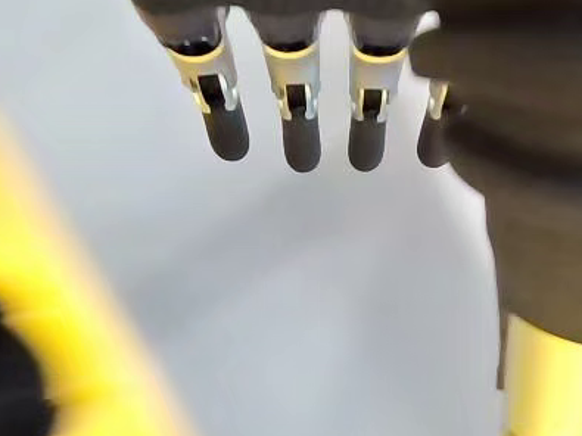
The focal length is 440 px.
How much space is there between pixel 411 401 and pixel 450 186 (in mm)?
260

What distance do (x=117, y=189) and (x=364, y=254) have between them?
0.974 feet

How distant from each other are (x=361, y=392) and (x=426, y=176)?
0.880ft

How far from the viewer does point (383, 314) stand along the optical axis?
0.496 metres

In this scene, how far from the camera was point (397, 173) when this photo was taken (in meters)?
0.531

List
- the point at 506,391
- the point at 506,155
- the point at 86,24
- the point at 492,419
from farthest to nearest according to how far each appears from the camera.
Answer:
the point at 86,24 → the point at 492,419 → the point at 506,391 → the point at 506,155

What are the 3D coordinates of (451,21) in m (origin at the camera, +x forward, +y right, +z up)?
(0.060, 0.022, 0.026)

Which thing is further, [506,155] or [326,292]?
[326,292]

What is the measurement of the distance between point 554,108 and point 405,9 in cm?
3.7

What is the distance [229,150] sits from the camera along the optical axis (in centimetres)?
18.7

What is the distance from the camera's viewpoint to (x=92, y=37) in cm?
60.6

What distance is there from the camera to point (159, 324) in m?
0.516

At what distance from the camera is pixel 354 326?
49.6cm

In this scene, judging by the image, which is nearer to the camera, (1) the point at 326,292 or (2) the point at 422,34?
(2) the point at 422,34

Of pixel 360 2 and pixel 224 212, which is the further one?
pixel 224 212

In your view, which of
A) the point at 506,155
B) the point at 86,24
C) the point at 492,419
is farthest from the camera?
the point at 86,24

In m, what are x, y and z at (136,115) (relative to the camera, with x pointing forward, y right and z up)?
(0.577, -0.179, 0.118)

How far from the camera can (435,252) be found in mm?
507

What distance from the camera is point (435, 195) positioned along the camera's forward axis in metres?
0.522

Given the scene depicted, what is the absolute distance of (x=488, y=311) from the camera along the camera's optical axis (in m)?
0.488

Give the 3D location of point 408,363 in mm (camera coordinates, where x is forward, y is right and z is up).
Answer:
(482, 135, -166)

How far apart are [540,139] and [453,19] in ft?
0.066

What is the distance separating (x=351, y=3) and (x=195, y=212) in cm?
48.0
